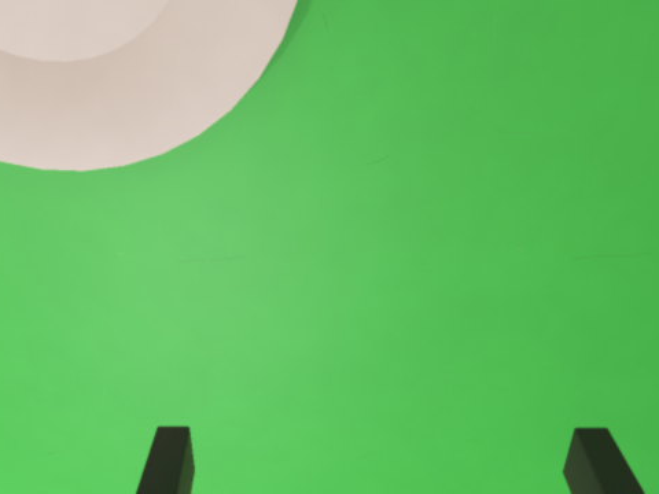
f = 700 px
Of the two, the spot at 139,132 and the spot at 640,417, the one nearest the camera is the spot at 139,132.
The estimated depth of the spot at 131,10 from the camera is 29.2 cm.
Along the camera's viewing axis, the spot at 470,196 is 34.8 cm out.
In the depth comparison of the spot at 574,398 and the spot at 460,84, the closer one is the spot at 460,84.
